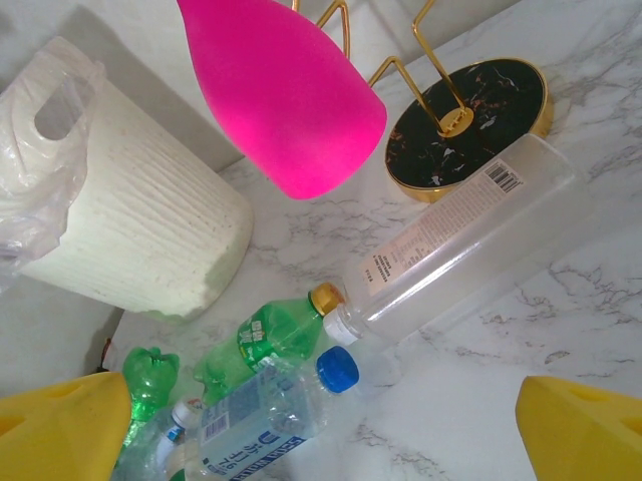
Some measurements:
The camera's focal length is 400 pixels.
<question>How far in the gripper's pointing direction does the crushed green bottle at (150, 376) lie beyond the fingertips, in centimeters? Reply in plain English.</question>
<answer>Ignoring sideways offset, the crushed green bottle at (150, 376) is ahead of the fingertips along the tool axis by 26.5 centimeters.</answer>
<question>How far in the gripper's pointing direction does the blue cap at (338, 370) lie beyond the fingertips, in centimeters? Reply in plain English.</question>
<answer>Ignoring sideways offset, the blue cap at (338, 370) is ahead of the fingertips along the tool axis by 15.5 centimeters.</answer>
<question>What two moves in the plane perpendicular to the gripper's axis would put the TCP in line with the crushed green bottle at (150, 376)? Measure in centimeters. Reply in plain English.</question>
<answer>The sideways and vertical offset from the gripper's axis to the crushed green bottle at (150, 376) is 19.3 centimeters left and 24.6 centimeters down.</answer>
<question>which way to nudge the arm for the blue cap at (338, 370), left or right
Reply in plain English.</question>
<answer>From the hand's current position, the blue cap at (338, 370) is to the right.</answer>
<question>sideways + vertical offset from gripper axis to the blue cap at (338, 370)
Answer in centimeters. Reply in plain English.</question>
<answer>The sideways and vertical offset from the gripper's axis to the blue cap at (338, 370) is 1.1 centimeters right and 13.4 centimeters down.</answer>
